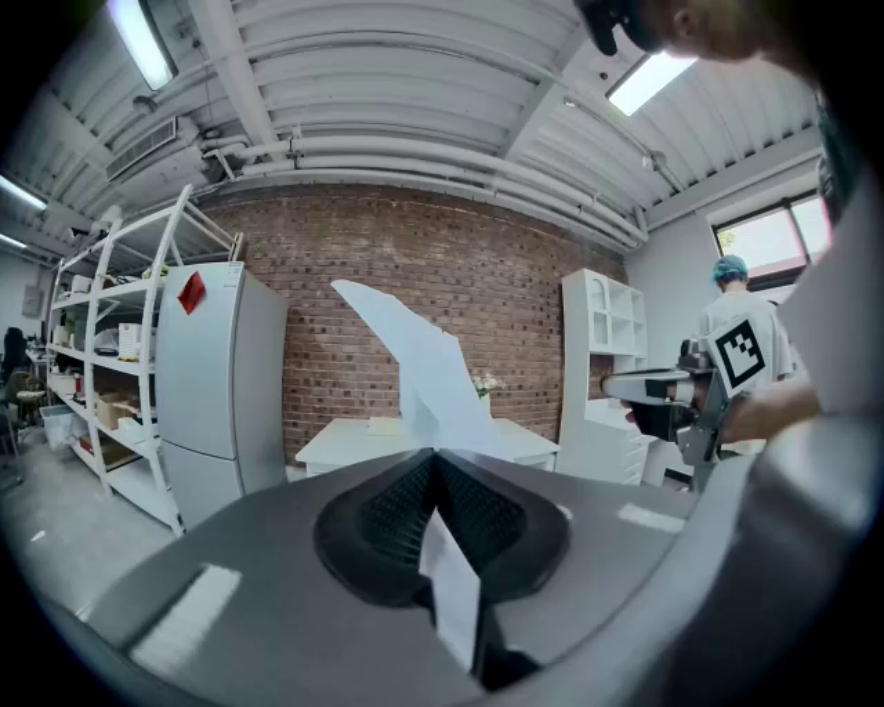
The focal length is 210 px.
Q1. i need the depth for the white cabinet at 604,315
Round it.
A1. 147 cm.

